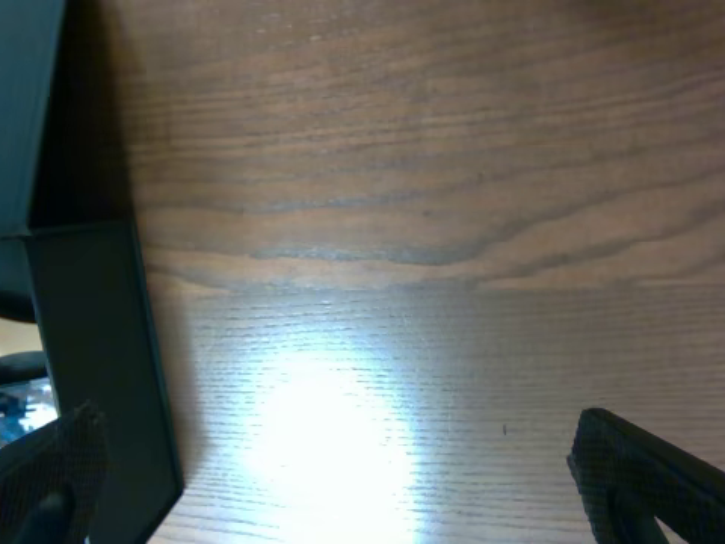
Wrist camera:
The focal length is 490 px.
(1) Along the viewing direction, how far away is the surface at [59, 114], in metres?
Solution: 0.278 metres
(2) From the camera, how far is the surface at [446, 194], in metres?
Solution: 0.256 metres
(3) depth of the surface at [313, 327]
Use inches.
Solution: 11.0 inches
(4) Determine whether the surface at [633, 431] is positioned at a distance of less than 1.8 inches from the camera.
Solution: no
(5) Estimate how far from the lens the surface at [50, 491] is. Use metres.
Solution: 0.076 metres
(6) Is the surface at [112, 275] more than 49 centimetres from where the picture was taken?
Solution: no
